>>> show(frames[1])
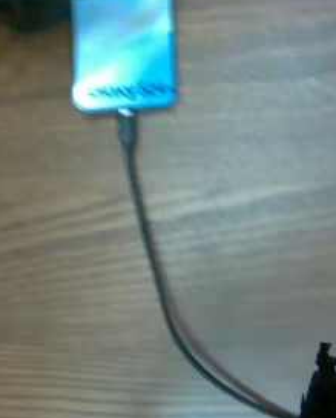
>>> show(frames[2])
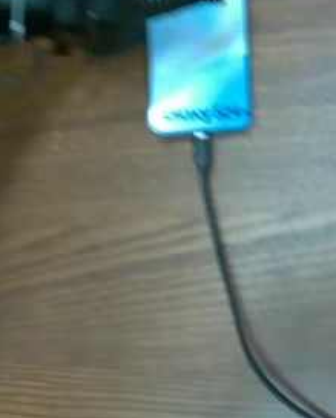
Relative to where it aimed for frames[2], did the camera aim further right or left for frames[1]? Right
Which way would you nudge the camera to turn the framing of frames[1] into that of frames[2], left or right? Left
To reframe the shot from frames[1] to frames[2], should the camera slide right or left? Left
